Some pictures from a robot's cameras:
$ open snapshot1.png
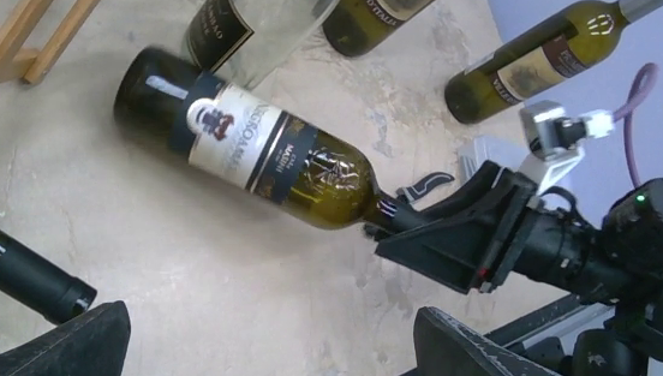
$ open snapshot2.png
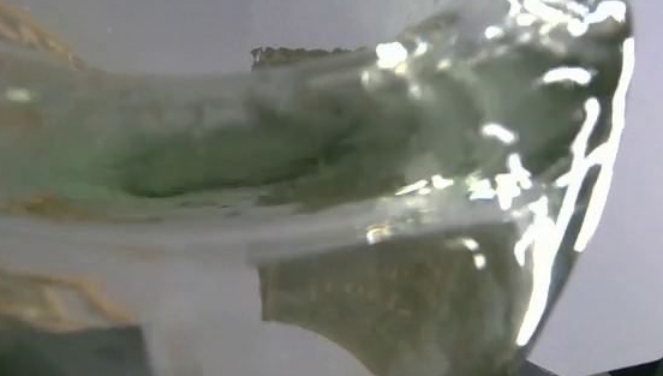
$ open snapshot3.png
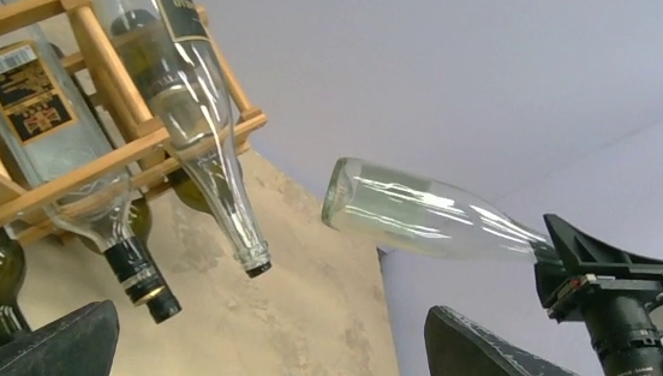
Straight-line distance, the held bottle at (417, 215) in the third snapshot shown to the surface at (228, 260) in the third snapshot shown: 12.6 in.
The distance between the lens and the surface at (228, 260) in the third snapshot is 29.5 in.
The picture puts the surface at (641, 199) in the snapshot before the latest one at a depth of 33.6 in.
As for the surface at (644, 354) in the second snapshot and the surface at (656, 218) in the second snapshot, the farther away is the surface at (644, 354) in the second snapshot.
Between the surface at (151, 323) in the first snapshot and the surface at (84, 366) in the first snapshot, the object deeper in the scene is the surface at (151, 323) in the first snapshot.
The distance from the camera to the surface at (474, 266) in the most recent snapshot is 44.3 in.
